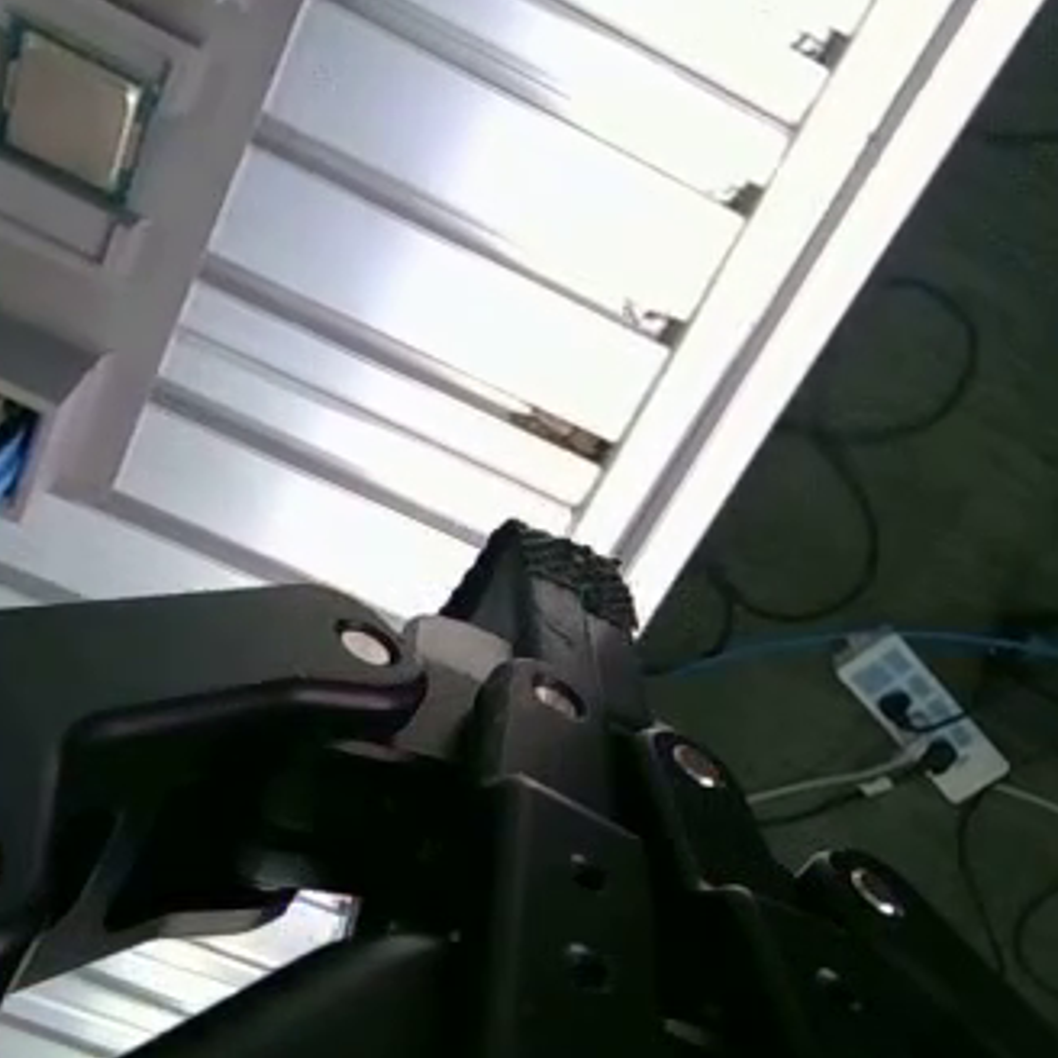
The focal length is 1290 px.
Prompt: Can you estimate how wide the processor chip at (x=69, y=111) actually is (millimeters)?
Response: 33 mm.

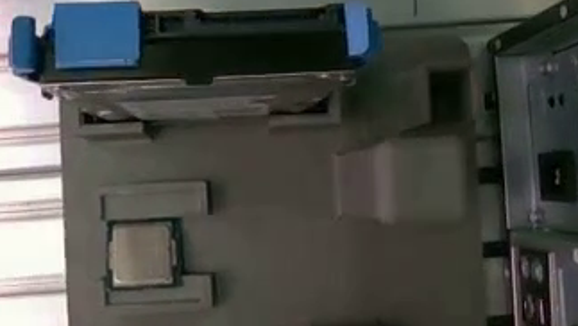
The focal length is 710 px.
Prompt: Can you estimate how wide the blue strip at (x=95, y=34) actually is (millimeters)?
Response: 27 mm.

